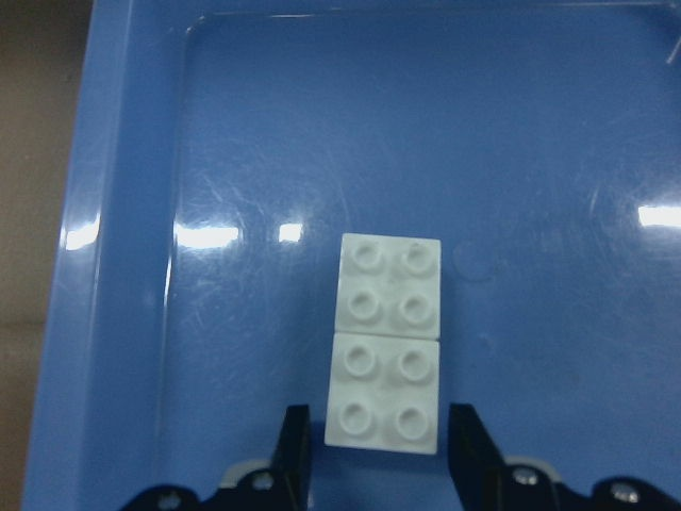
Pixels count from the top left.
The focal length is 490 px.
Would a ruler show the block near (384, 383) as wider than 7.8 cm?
no
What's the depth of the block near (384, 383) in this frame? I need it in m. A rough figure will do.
0.14
